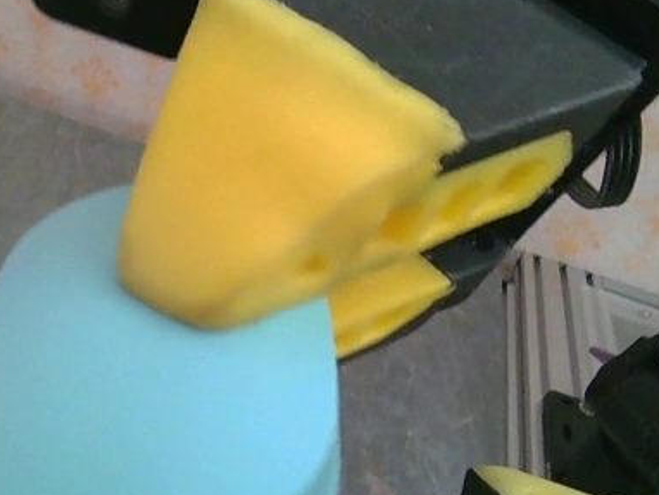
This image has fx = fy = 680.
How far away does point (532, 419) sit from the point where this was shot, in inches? Close to 22.9 inches.
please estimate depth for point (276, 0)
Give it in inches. Close to 3.0 inches.
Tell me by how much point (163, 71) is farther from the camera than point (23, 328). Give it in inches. Depth difference is 26.9 inches.
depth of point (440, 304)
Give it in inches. 5.4 inches or so.
